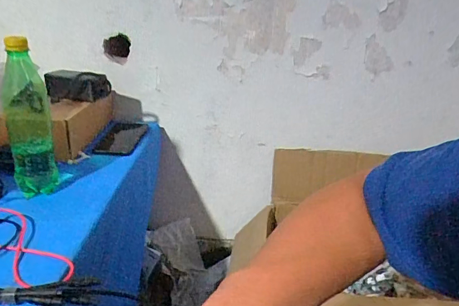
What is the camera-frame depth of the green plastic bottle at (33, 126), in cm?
60.8
